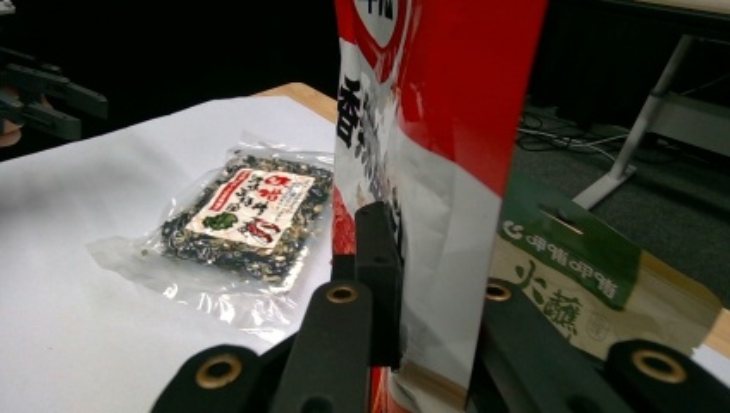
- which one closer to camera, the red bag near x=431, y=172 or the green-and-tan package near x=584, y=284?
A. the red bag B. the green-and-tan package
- A. the red bag
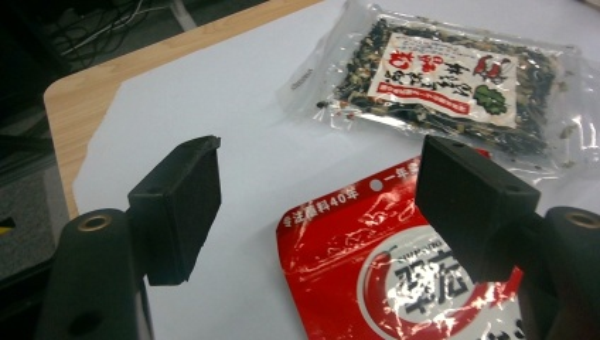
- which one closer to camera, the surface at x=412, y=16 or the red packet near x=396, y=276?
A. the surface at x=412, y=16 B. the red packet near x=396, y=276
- B. the red packet near x=396, y=276
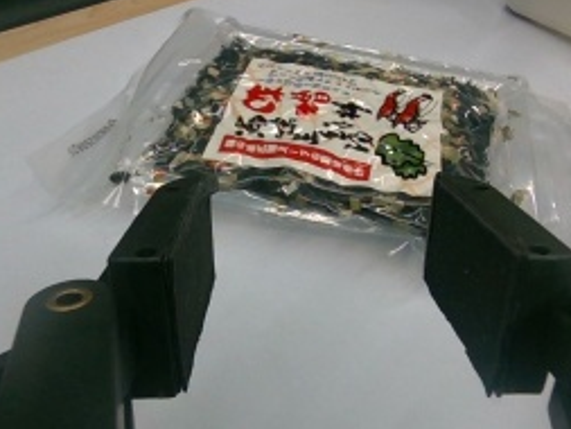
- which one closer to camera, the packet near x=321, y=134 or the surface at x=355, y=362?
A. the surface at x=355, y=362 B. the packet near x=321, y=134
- A. the surface at x=355, y=362
